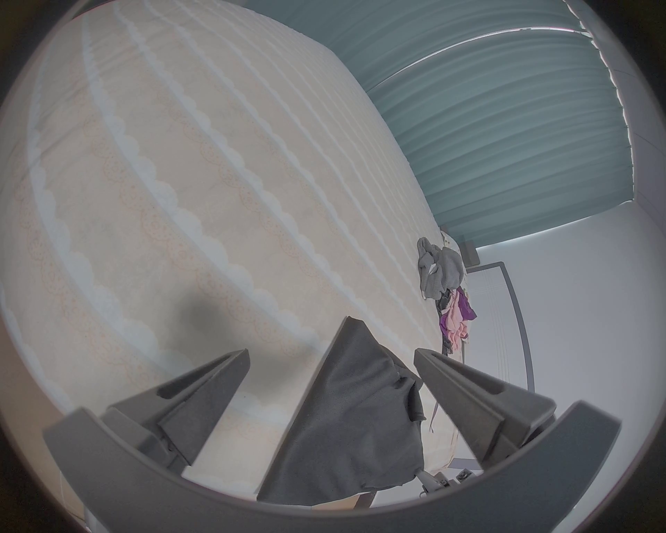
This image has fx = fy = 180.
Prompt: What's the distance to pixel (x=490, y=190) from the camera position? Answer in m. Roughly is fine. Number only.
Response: 1.12

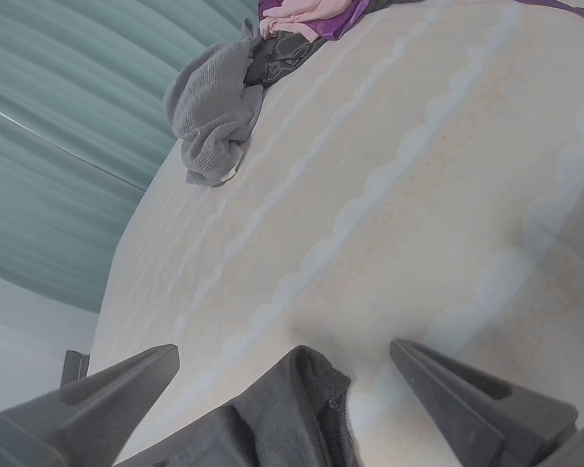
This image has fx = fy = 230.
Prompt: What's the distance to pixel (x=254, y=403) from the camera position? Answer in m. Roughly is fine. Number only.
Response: 0.11

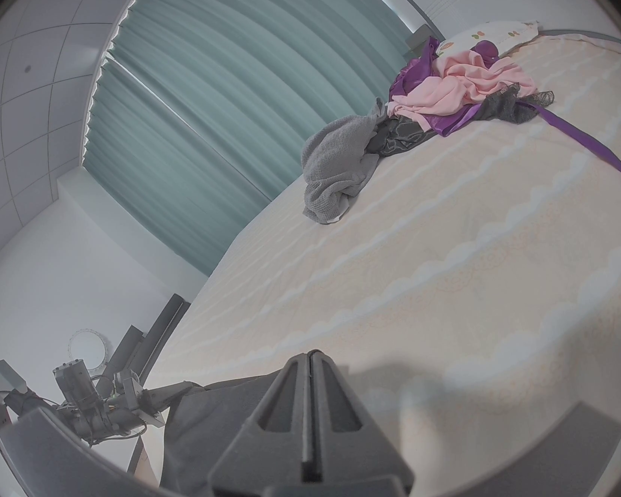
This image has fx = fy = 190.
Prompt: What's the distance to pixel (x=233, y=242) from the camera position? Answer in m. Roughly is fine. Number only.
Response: 1.43

